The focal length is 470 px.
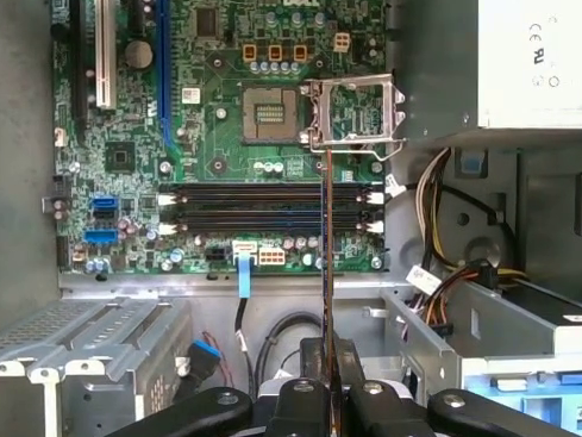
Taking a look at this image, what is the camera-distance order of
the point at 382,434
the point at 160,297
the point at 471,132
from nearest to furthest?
the point at 382,434, the point at 471,132, the point at 160,297

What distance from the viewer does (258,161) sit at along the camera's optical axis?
34.9cm

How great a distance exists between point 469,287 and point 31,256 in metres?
0.296

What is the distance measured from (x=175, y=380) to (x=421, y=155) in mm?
239

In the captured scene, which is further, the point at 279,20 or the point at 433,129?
the point at 279,20

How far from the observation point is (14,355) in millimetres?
237

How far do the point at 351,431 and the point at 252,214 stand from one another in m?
0.245

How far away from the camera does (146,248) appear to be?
0.352m

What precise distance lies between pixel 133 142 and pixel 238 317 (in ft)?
0.493

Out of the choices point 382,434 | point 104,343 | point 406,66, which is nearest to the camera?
point 382,434

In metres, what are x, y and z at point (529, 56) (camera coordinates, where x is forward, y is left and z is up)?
(0.209, -0.108, 0.073)

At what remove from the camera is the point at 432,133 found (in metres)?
0.272

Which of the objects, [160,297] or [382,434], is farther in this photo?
[160,297]

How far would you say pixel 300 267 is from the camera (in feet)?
1.168

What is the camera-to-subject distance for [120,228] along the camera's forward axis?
341 millimetres

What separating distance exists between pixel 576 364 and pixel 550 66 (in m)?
0.137

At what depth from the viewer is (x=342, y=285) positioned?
367mm

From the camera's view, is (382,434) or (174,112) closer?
(382,434)

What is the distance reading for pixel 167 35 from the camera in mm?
336

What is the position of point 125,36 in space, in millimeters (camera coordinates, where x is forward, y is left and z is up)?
(339, 120, 133)

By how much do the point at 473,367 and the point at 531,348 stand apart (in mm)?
45

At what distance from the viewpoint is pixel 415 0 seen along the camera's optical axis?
0.302m

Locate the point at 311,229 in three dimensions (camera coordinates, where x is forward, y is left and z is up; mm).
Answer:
(348, -15, -8)
